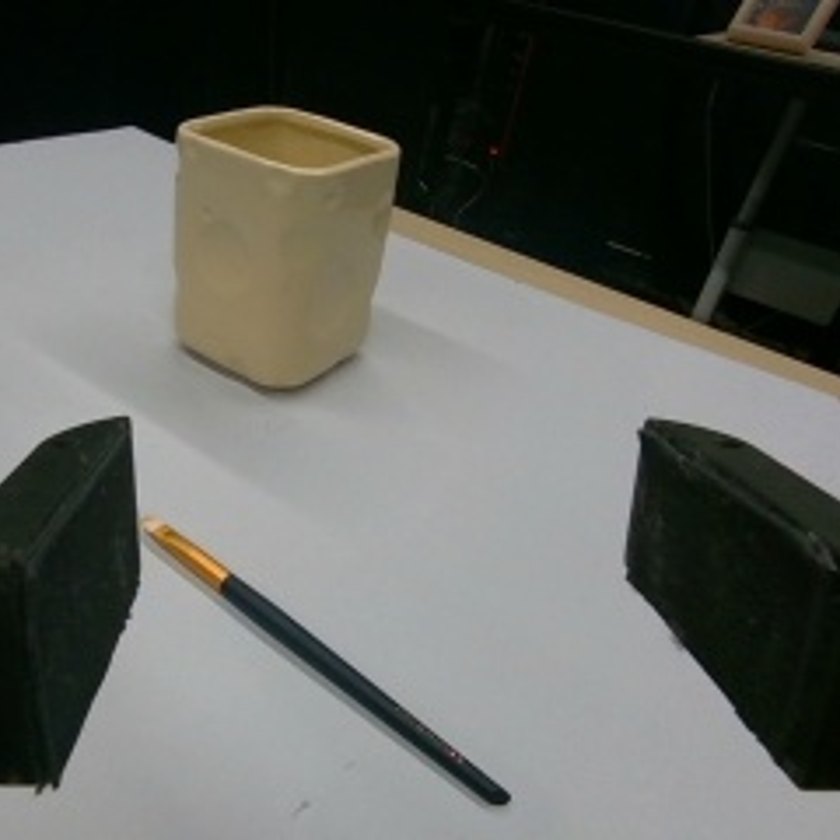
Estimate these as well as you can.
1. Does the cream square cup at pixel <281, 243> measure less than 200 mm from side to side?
yes
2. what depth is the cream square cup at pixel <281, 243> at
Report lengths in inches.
The cream square cup at pixel <281, 243> sits about 12.5 in away.
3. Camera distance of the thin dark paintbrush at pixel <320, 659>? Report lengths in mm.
It's 237 mm away.
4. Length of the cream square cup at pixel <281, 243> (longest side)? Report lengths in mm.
That's around 140 mm.
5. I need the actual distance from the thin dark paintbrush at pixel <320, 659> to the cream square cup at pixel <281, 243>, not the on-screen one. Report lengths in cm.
Roughly 16.9 cm in a straight line.
